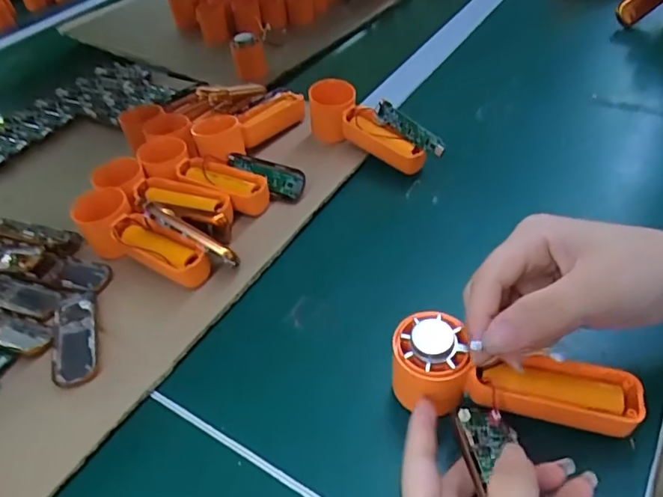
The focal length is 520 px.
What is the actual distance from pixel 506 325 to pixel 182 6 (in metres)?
0.704

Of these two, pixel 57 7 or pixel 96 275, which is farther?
pixel 57 7

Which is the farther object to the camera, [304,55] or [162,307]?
[304,55]

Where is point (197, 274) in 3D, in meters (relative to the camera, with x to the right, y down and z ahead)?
(-0.098, 0.019, 0.381)

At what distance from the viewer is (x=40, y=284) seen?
1.343 ft

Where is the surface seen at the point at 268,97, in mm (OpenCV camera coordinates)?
(-69, -164, 565)

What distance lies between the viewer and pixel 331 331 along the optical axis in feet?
1.194

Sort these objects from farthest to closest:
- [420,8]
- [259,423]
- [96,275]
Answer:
[420,8], [96,275], [259,423]

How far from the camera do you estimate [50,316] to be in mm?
385

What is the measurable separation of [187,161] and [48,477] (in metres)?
0.269

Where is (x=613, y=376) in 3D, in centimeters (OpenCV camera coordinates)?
(15.0, 6.8, 27.7)

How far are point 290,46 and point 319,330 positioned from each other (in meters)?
0.463

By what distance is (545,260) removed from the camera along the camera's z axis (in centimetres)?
25.7

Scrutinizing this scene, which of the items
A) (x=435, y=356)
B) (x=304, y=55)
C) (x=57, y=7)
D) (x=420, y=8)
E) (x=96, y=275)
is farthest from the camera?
(x=57, y=7)

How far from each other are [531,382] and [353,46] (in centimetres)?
58.2

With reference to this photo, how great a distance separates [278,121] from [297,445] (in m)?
0.322

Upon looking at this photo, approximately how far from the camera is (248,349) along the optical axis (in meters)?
0.351

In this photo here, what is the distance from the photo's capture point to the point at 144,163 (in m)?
0.450

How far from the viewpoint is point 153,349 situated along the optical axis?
1.178 feet

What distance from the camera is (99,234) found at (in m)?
0.413

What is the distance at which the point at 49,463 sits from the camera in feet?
1.004

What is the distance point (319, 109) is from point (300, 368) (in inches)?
9.72
